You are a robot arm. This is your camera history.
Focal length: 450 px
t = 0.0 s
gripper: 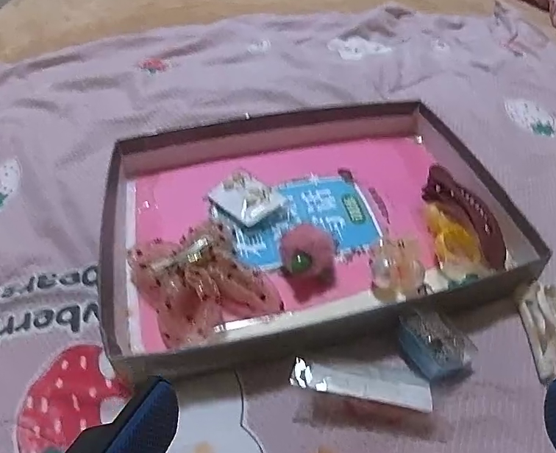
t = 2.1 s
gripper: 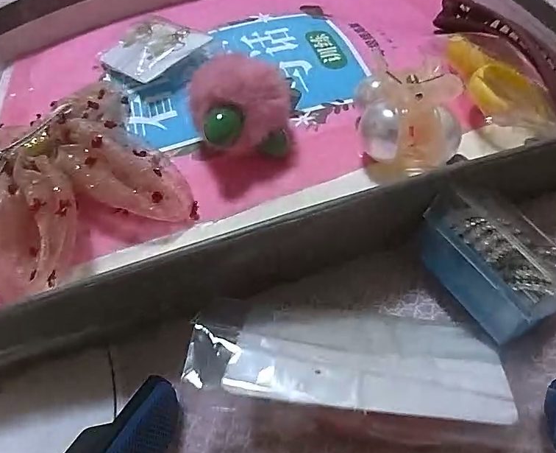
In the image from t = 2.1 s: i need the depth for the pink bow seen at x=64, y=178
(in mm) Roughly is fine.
About 141 mm

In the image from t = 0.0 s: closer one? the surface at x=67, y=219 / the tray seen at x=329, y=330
The tray seen at x=329, y=330

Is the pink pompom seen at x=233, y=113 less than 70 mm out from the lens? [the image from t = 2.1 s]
No

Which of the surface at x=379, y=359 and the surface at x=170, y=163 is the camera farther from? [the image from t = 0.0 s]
The surface at x=170, y=163

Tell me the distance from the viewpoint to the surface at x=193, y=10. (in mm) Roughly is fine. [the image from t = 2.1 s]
About 255 mm

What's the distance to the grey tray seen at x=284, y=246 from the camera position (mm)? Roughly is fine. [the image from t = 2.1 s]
About 117 mm

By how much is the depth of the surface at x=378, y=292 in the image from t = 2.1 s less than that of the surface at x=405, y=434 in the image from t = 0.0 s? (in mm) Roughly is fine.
95 mm

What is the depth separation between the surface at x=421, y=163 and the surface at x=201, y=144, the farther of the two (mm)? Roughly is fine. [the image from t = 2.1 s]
About 26 mm

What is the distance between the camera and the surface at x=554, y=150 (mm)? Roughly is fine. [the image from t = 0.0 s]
About 420 mm

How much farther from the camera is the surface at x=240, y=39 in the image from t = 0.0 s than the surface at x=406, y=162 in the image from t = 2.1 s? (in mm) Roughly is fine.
461 mm

